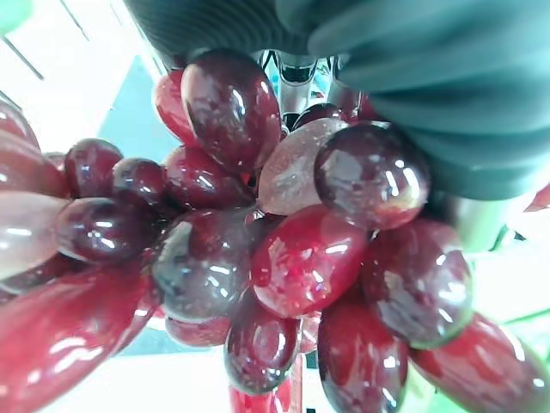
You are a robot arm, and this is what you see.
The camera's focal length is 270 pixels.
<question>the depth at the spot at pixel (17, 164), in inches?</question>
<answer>3.3</answer>
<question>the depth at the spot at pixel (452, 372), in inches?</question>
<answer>2.8</answer>
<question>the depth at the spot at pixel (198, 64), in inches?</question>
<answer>3.1</answer>
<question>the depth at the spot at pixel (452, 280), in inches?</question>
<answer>2.5</answer>
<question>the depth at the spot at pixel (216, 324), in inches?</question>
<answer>3.7</answer>
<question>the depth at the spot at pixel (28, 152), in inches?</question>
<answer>3.4</answer>
